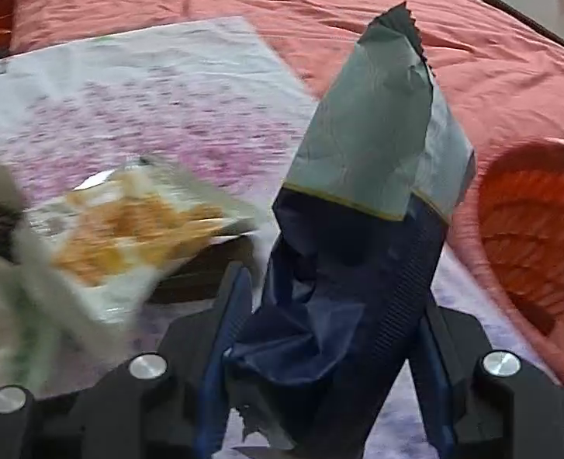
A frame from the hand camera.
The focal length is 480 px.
point x=456, y=266 distance to camera (meters): 0.278
sensor-to-point x=80, y=201 distance (meters): 0.225
range point x=456, y=266 to point x=80, y=201 (meters): 0.217
depth at point x=493, y=286 (meters): 0.284
range to point x=475, y=137 (meters): 0.768
point x=270, y=326 depth value (meters): 0.094
